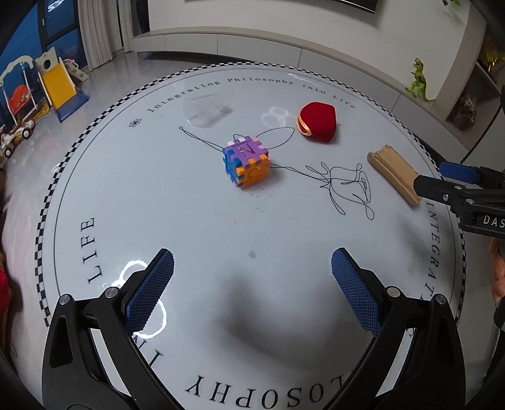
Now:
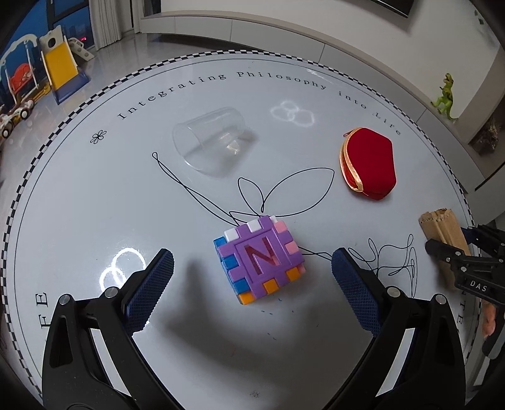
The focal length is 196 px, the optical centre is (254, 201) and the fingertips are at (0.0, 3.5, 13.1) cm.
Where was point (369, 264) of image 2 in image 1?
[323, 176]
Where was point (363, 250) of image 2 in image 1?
[317, 167]
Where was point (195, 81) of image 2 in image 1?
[199, 87]
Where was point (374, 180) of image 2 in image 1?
[318, 127]
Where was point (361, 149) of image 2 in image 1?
[310, 113]
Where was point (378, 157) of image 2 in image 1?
[322, 115]
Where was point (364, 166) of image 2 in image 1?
[312, 121]
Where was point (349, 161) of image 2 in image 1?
[301, 119]
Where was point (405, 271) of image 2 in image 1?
[356, 184]
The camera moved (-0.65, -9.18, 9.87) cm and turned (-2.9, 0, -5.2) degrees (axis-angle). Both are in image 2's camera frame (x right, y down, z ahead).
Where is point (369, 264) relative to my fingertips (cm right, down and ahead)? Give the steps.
Same point in image 1: (323, 176)
Lens distortion: too large to triangulate
Estimated depth: about 14.1 cm
Right of the camera: about 9.9 cm
Down from the camera: about 5.5 cm
Offset = (right, down, depth) - fingertips = (9.9, 5.5, 14.1) - (0.0, 3.5, 13.1) = (9.9, 2.0, 1.0) cm
Between the fingers? no
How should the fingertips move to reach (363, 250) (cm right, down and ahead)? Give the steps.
Same point in image 1: (317, 167)
Lens distortion: too large to triangulate
Estimated depth: about 14.7 cm
Right of the camera: about 9.5 cm
Down from the camera: about 4.2 cm
Offset = (right, down, depth) - fingertips = (9.5, 4.2, 14.7) - (0.0, 3.5, 13.1) = (9.5, 0.7, 1.6) cm
Between the fingers? no
